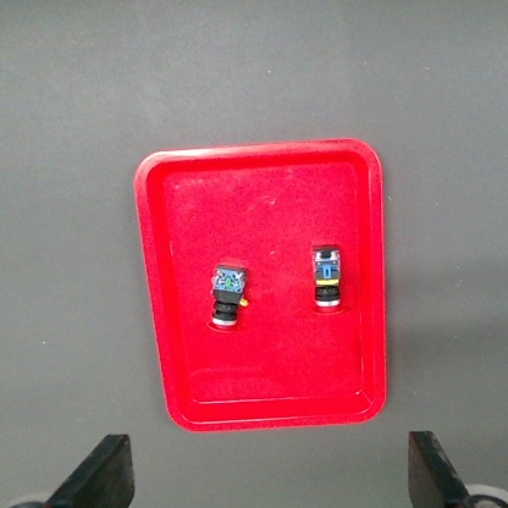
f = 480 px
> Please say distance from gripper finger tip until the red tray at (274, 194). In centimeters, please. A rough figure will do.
About 41 centimeters from the red tray at (274, 194).
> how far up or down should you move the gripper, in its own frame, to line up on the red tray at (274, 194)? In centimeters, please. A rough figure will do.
You'd move 13 centimeters up.
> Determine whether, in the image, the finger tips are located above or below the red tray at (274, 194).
The finger tips appear below the red tray at (274, 194) in the image.
